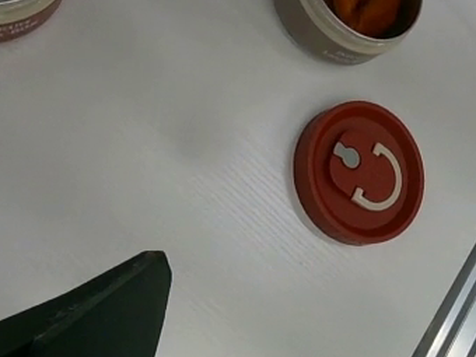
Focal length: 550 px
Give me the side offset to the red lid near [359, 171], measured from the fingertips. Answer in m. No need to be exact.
0.03m to the right
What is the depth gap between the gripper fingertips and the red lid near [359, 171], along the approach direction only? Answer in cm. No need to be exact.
about 21cm
